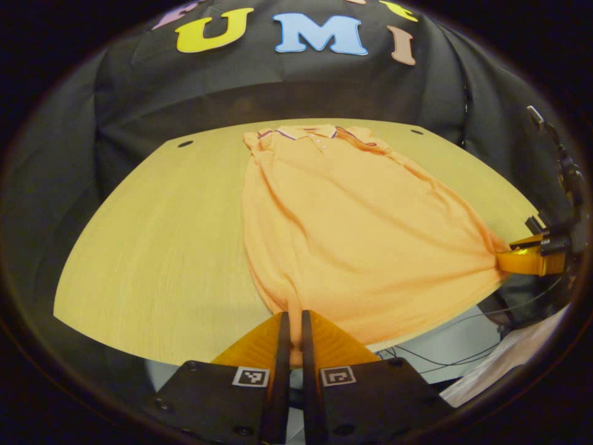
1. Could you estimate how far the wooden table near [165, 248] is from the camera (inches)? Leave out the unit.
8
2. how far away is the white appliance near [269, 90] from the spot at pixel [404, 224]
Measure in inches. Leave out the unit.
no white appliance visible
3. camera to the orange polo shirt near [344, 228] distance pls
Measure in inches. Leave out the unit.
9
4. dist the spot at pixel [154, 154] to the spot at pixel [309, 114] (inches)? Leave out the unit.
24
5. Camera-wise, the spot at pixel [187, 353] or the spot at pixel [333, 113], which is closer?
spot at pixel [187, 353]
